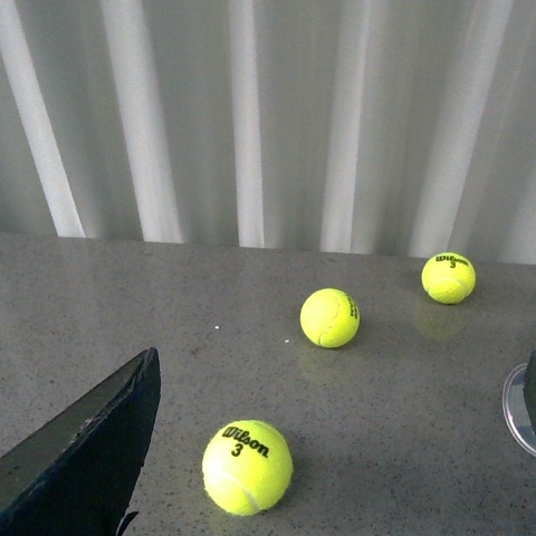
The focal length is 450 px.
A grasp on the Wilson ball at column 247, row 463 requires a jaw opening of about 67 mm.
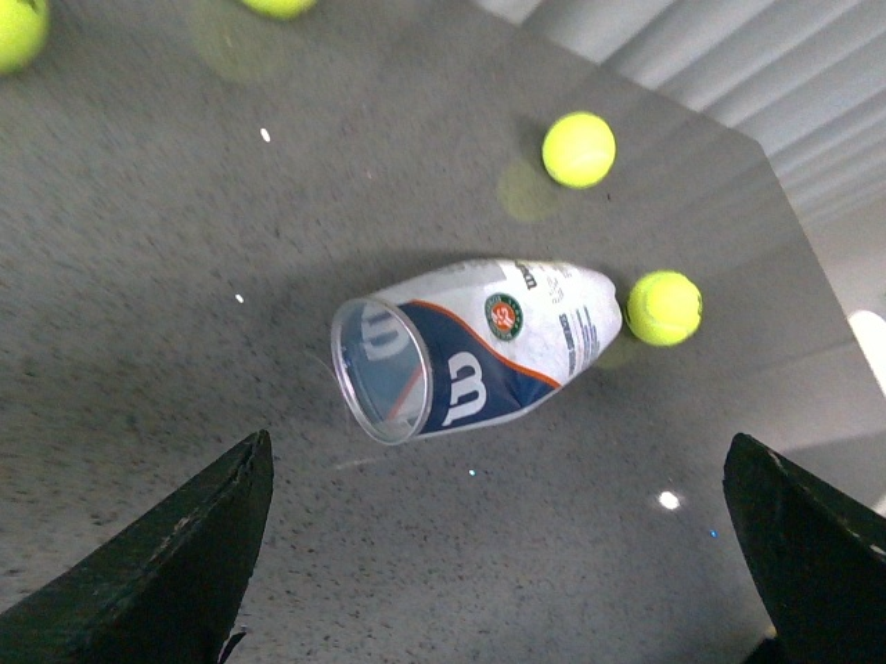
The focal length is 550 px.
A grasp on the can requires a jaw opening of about 92 mm.
